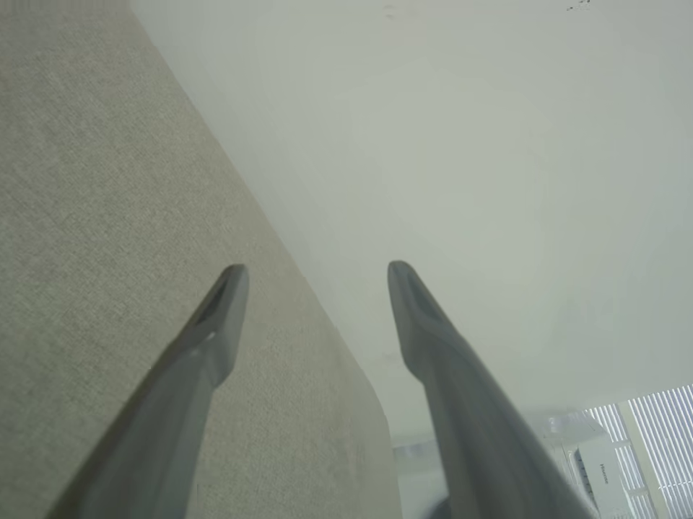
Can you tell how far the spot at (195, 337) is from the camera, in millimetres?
The depth is 79 mm.
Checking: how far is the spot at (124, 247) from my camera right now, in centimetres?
About 20.8 cm.
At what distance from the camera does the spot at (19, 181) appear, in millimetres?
Estimated at 158 mm.
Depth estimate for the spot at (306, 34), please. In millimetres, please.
497 mm or so.
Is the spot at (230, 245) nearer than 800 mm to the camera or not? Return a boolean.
True
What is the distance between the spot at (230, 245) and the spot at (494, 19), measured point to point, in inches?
It's about 19.7 in.
